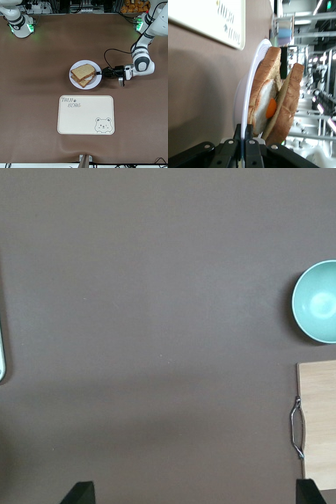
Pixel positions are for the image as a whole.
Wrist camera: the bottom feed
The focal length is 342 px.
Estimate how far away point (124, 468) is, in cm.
61.7
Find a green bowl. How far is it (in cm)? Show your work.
Location: (333, 301)
Edge pixels: (332, 260), (332, 343)
Apparent size = 343 − 260 = 83 px
True size ≈ 13.6 cm
Distance from the camera = focal length × true size / apparent size = 342 × 13.6 / 83 = 56.0 cm
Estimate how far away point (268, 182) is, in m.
0.579
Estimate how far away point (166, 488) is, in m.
0.622
